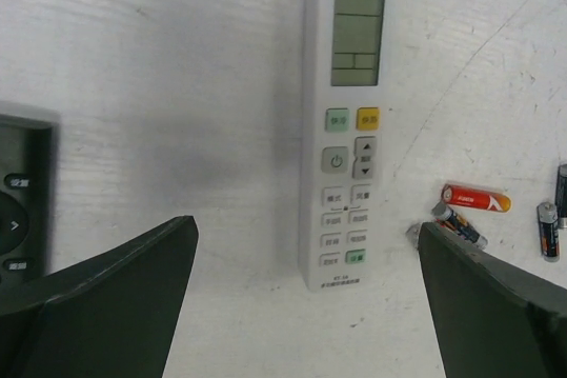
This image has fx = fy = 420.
Operator: How far are the pincers' tips from the black remote control at (19, 142)?
Robot: about 11 cm
Operator: Looking at the gripper, is the small white remote at (348, 2) off to its left or its right?
Robot: right
Operator: Distance the end effector must still advance to draw even with the small white remote at (348, 2)?
Robot: about 8 cm
